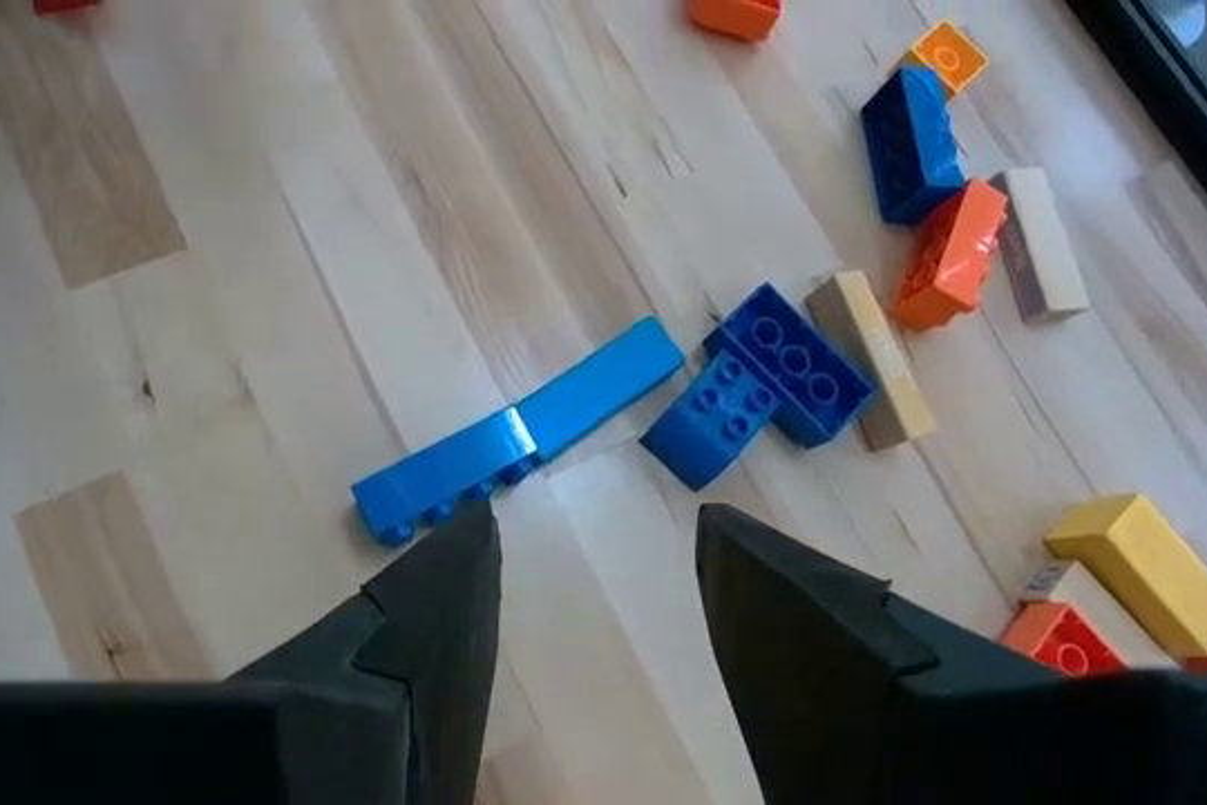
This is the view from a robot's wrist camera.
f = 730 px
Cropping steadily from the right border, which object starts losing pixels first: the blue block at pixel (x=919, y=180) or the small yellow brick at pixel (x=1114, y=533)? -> The small yellow brick.
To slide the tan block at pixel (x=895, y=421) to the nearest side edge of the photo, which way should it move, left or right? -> Right.
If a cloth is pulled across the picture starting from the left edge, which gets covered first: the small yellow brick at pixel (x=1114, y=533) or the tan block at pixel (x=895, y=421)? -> The tan block.
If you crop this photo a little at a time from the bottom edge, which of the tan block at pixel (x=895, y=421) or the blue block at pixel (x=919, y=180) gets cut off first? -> The tan block.
